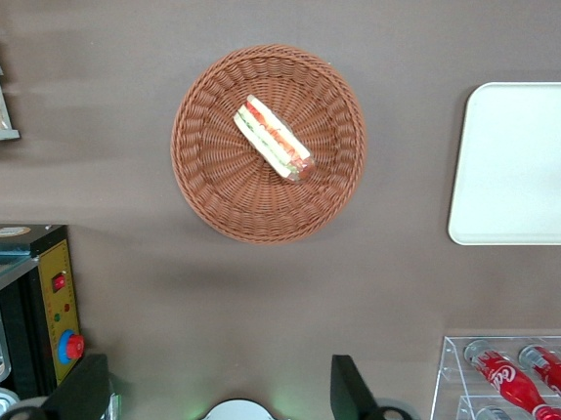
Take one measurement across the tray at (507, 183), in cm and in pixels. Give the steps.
True span ≈ 26.8 cm
Edge pixels: (504, 83), (504, 243)
Span in pixels = 243 - 83 = 160 px
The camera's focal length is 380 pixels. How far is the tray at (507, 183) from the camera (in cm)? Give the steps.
Distance = focal length · true span / span in pixels = 380 · 26.8 / 160 = 63.6 cm
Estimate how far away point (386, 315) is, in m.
0.71
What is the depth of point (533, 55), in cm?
58.3
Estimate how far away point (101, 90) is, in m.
0.60
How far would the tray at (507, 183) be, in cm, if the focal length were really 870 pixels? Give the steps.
Distance = focal length · true span / span in pixels = 870 · 26.8 / 160 = 145.7 cm
